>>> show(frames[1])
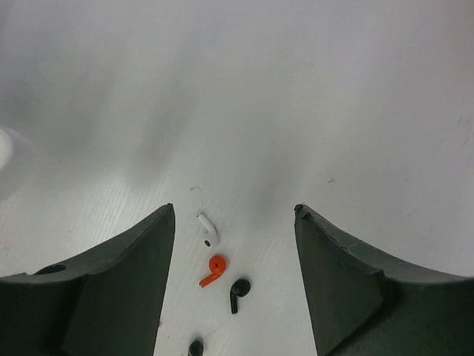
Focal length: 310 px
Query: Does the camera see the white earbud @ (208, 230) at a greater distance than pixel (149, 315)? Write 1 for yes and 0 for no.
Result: 1
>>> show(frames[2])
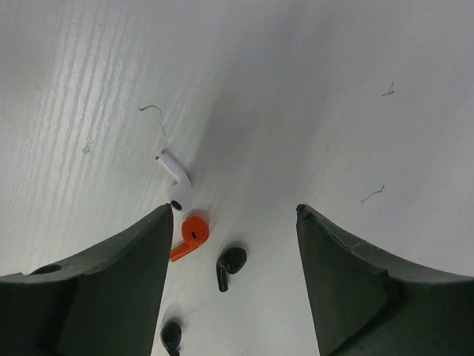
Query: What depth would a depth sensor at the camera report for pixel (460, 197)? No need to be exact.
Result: 19 cm.
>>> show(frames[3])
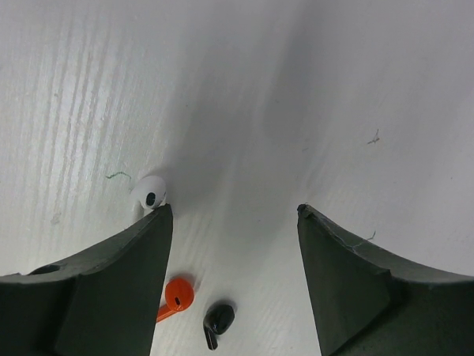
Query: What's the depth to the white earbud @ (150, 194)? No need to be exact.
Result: 15 cm.
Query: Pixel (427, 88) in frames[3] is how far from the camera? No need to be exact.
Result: 14 cm.
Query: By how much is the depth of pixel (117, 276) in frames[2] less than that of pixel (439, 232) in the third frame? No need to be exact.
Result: 10 cm.
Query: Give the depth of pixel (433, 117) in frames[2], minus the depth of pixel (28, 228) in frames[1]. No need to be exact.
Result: -11 cm.
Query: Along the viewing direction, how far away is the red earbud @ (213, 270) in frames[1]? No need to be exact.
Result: 27 cm.
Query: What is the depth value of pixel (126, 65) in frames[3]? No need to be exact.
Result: 13 cm.
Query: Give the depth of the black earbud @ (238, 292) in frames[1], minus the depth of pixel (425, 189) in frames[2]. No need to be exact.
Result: 9 cm.
